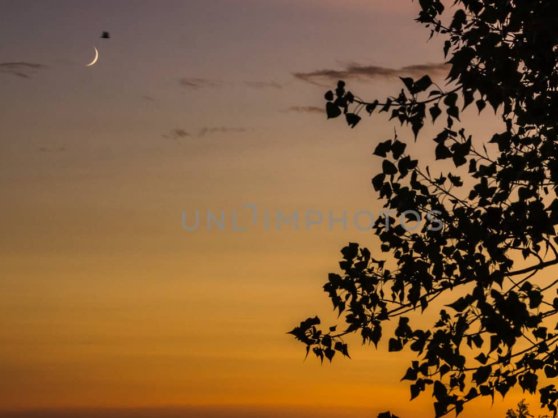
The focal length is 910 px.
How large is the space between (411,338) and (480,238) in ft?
4.48

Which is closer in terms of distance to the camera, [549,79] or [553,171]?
[553,171]

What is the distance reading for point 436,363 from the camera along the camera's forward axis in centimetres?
940

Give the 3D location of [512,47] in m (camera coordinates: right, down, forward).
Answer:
(2.42, -1.67, 9.38)

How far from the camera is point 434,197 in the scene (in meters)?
10.1

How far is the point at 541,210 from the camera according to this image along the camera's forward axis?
28.8ft

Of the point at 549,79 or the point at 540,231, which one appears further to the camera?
the point at 549,79

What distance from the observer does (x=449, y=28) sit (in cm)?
1073

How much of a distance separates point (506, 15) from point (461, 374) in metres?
3.88

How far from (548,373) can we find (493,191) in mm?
2147

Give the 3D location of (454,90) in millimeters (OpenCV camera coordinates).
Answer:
(1838, -1237, 9493)

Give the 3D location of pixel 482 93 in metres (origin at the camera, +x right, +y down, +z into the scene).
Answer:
(2.09, -1.19, 9.30)

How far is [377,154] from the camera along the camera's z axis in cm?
1012

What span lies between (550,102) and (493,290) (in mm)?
2469

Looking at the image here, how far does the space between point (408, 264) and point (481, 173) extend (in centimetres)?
130

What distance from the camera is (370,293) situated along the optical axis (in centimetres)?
1039

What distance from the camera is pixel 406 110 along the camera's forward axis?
9.70 m

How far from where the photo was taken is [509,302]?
8880 mm

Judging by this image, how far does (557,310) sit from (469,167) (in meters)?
1.84

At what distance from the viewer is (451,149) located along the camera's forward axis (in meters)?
9.64
